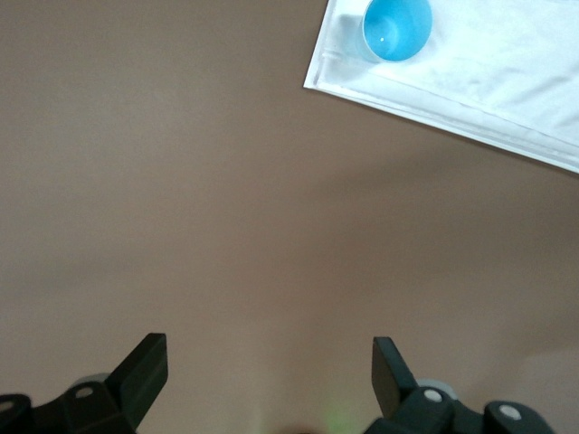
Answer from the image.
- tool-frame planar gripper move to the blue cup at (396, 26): 142 millimetres right and 283 millimetres up
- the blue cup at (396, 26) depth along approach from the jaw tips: 302 millimetres
